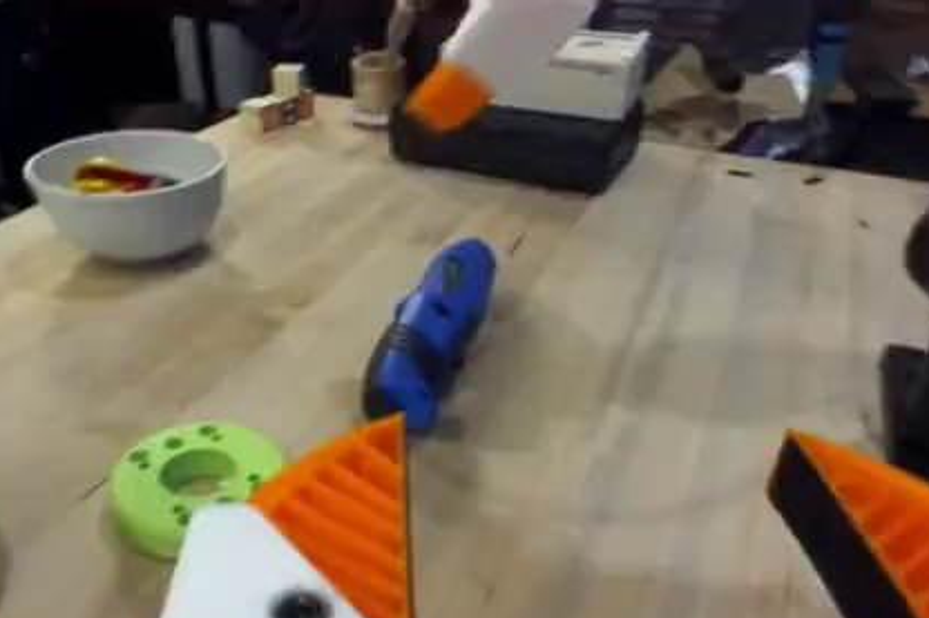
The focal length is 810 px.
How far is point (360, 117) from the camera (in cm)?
95.2
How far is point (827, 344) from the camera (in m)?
0.566
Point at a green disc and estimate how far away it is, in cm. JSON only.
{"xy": [199, 465], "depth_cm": 42.5}
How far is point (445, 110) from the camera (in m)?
0.335
